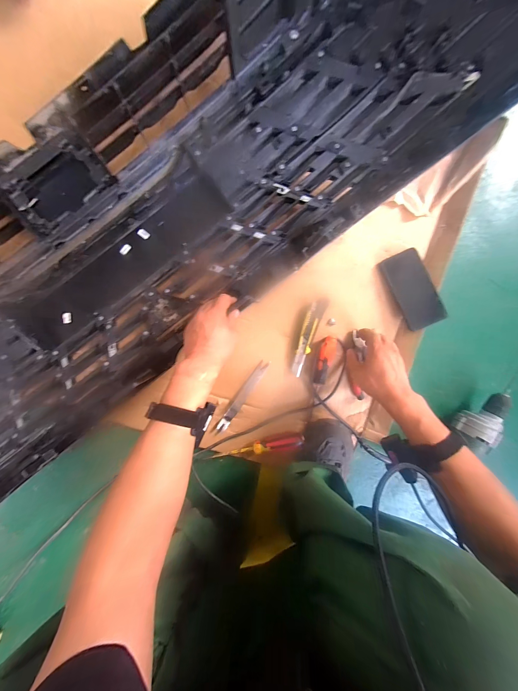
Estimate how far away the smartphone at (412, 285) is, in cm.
50.9
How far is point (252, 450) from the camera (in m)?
0.502
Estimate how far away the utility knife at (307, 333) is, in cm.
51.2
